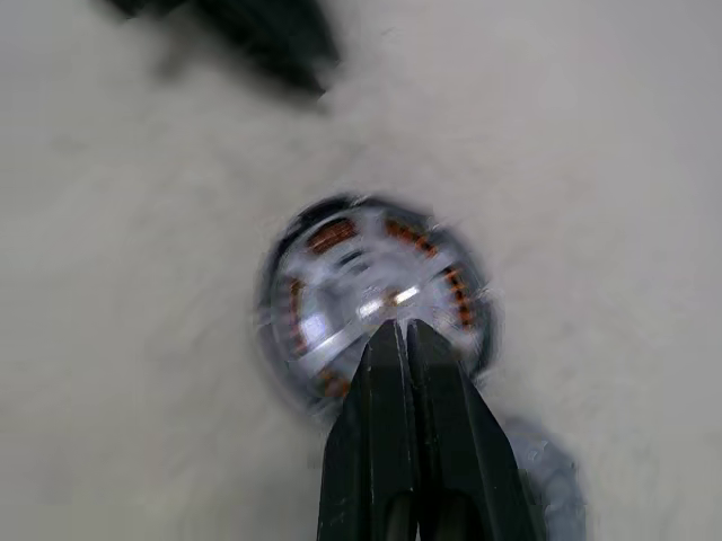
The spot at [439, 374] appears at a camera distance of 7.5 cm.
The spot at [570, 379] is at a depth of 19.0 cm.
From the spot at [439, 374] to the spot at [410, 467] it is 1.8 cm.
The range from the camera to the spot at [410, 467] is 6.1 cm.
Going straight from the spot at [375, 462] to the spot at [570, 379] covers 15.9 cm.
